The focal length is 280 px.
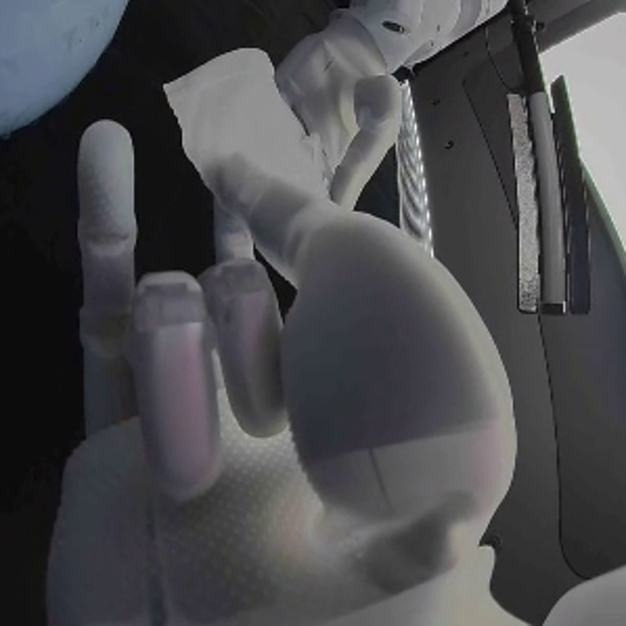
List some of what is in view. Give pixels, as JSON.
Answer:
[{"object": "mask", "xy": [229, 116]}]

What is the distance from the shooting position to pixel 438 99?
1959 mm

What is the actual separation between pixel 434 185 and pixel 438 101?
29.13 inches

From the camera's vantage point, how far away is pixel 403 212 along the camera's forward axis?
193.1cm

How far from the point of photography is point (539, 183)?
0.41 meters

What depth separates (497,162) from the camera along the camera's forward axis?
145.0cm

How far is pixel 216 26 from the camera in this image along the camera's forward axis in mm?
768

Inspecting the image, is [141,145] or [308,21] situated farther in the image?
[308,21]

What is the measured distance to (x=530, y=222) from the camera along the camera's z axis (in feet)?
1.39

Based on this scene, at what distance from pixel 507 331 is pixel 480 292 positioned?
240 millimetres

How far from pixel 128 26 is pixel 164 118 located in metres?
0.28

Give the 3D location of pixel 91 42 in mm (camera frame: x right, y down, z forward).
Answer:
(-103, -95, 77)

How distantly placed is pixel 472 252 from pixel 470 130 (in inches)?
31.51

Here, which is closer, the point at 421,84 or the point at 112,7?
the point at 112,7

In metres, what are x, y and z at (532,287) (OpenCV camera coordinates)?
(0.400, -0.019, 0.426)

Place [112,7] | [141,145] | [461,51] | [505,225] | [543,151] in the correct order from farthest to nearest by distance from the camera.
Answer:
[461,51]
[505,225]
[141,145]
[543,151]
[112,7]

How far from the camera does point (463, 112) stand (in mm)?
1735

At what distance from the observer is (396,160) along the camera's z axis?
6.932 feet
